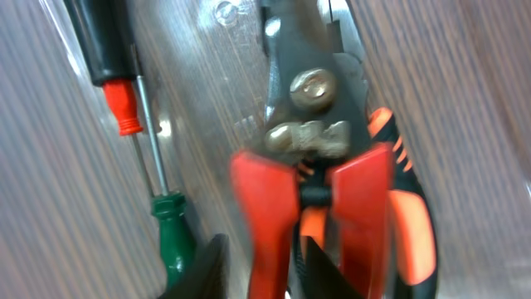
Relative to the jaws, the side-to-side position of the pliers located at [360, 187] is 32 mm to the right.
